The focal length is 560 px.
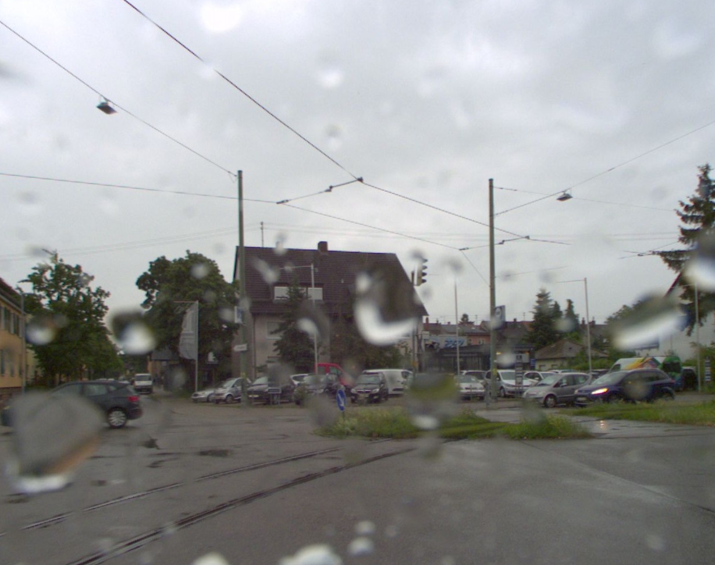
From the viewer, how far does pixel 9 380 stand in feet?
111

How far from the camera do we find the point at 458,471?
8339 mm

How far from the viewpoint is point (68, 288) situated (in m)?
45.7

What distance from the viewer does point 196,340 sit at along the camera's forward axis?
38937 mm

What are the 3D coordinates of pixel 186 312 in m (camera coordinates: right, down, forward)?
(-13.13, 2.26, 42.36)

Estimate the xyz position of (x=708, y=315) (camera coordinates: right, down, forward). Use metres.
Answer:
(23.51, 2.44, 39.82)

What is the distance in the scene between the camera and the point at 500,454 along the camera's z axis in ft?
32.9

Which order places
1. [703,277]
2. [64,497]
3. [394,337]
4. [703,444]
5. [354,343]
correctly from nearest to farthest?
1. [64,497]
2. [703,444]
3. [703,277]
4. [354,343]
5. [394,337]

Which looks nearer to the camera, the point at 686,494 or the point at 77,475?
the point at 686,494

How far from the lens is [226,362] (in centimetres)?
6222

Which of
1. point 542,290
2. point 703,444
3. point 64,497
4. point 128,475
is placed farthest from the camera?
point 542,290

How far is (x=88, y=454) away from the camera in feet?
34.7

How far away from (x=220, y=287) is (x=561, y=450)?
36358mm

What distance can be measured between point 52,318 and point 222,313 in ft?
50.0

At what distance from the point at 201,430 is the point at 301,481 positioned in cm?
823

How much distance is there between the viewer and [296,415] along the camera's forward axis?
21722 millimetres

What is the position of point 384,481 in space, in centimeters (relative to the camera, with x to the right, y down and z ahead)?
(37, 278, 769)

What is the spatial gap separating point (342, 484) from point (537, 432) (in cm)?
691

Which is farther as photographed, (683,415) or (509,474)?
(683,415)

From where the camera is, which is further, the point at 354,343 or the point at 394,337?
the point at 394,337

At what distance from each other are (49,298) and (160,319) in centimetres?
1213

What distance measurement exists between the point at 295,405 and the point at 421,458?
1877cm

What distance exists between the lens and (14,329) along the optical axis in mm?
36474
